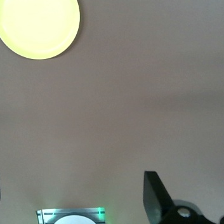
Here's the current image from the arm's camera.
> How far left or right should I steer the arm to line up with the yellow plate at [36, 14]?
10 centimetres to the left.
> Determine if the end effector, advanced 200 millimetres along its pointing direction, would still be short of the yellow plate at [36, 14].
Yes.
